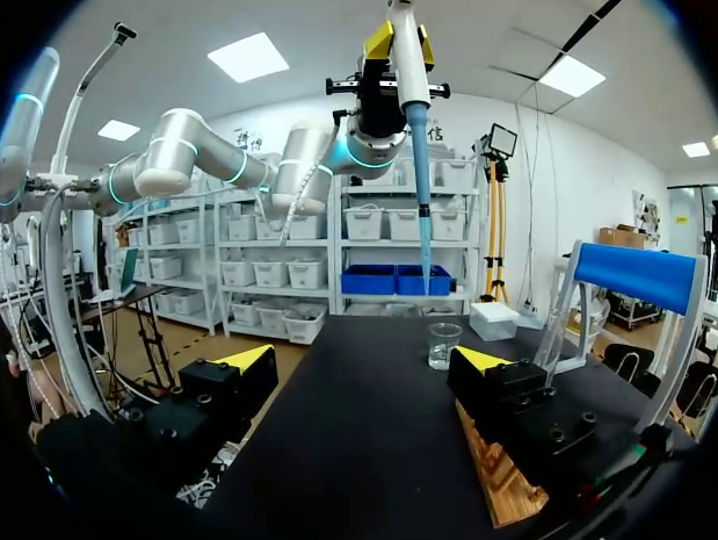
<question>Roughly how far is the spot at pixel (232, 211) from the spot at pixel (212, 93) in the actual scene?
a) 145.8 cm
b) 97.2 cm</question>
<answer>a) 145.8 cm</answer>
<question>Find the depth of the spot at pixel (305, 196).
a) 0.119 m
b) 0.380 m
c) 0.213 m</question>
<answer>b) 0.380 m</answer>
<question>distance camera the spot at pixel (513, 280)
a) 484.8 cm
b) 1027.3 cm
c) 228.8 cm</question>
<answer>c) 228.8 cm</answer>
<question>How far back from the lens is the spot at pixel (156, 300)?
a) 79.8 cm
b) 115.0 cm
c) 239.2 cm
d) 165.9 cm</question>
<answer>c) 239.2 cm</answer>
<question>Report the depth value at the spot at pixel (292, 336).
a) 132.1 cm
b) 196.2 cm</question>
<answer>b) 196.2 cm</answer>
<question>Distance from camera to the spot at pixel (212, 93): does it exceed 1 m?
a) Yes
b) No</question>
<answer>a) Yes</answer>
